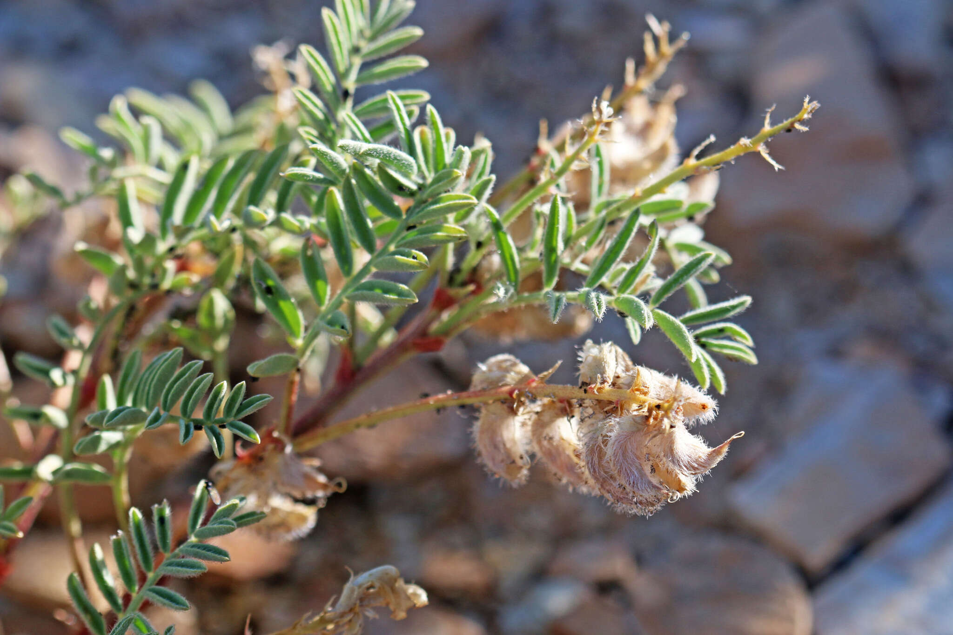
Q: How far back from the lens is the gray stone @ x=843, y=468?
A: 0.25 meters
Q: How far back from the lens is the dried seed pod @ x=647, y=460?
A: 0.11 meters
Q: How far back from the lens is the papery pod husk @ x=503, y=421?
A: 0.12 meters
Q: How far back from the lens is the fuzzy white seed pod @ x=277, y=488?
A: 0.13 meters
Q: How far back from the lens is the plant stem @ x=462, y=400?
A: 0.12 meters
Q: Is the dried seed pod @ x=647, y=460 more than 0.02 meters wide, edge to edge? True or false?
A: False
